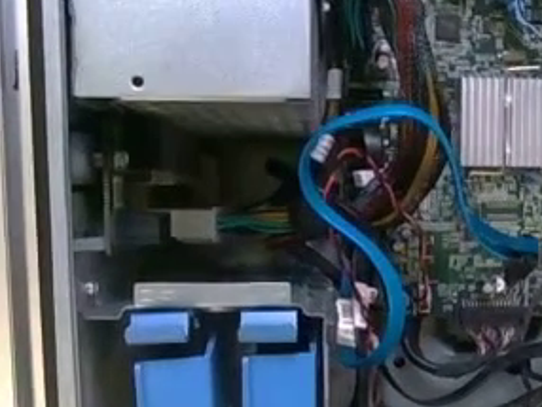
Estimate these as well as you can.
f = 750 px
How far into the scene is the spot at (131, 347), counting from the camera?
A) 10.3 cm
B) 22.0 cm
B
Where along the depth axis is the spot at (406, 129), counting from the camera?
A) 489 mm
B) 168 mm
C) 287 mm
C
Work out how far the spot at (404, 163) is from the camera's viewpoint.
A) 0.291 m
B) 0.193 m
A
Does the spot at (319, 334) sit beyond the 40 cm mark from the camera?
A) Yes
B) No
B
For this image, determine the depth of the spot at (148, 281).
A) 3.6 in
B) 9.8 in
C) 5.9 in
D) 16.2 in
B
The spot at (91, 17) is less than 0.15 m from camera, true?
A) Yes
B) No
B
